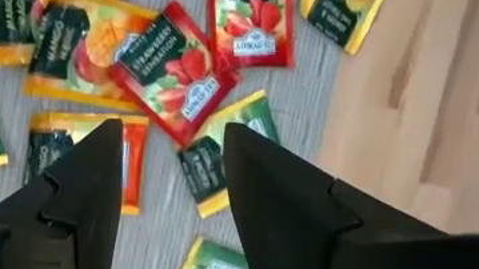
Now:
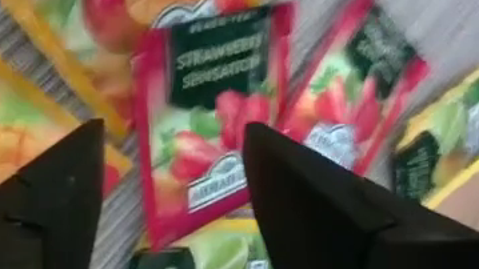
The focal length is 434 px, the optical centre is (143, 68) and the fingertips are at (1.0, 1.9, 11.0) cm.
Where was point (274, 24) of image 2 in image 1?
[172, 17]
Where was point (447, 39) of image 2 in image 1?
out of view
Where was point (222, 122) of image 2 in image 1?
[175, 75]
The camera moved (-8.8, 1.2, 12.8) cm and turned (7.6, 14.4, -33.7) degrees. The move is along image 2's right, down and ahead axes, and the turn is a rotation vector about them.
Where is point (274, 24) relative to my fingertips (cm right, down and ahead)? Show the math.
In image 1: (172, 17)
Lens distortion: small
Corrected for the turn = (172, 17) rotated by (-7.6, -14.4, 33.7) degrees = (75, 65)
Shift in x = 75 - 274 = -199 px
Pixels from centre = 75 - 143 = -68 px
Depth = (focal length * move right - pixels from centre * move ahead) / shift = (434 * (-8.8) - (-68) * 12.8) / (-199) = (-3819.2 - (-870.4)) / (-199) = -2948.8 / (-199) = 14.8 cm
Right of the camera = (x - centre x) * depth / focal length = (274 - 143) * 14.8 / 434 = 4.5 cm
Down from the camera = (y - centre y) * depth / focal length = (24 - 68) * 14.8 / 434 = -1.5 cm
Offset = (right, down, depth) - fingertips = (4.5, -1.5, 14.8) - (1.0, 1.9, 11.0) = (3.5, -3.4, 3.8) cm
Would the fingertips close on that exact spot? no
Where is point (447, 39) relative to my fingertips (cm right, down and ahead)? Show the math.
In image 1: out of view, so can't triangulate
Estimated depth ~ 20.2 cm
Right of the camera ~ 14.4 cm
Down from the camera ~ -1.4 cm
Offset = (right, down, depth) - fingertips = (14.4, -1.4, 20.2) - (1.0, 1.9, 11.0) = (13.4, -3.3, 9.2) cm
Would the fingertips close on that exact spot? no
